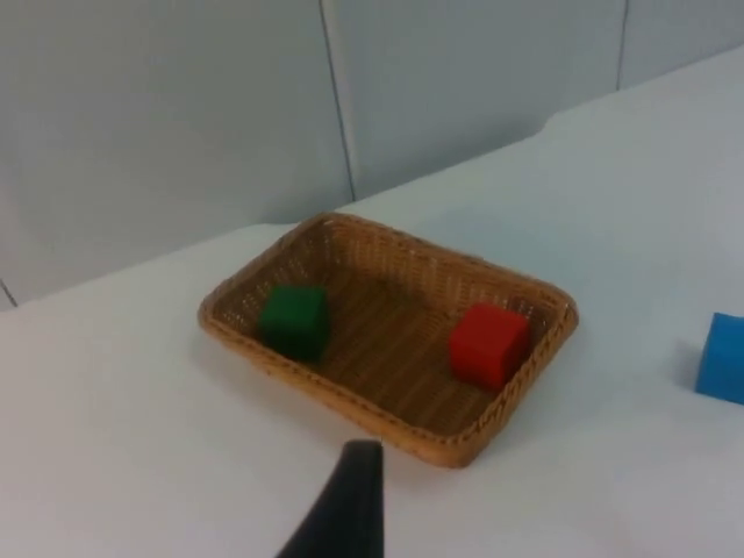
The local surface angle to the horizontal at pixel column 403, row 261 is 72°.
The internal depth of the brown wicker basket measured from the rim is 55 mm.
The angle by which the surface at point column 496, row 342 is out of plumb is 85°.
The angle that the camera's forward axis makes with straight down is 50°.
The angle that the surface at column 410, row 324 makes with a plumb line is 89°.
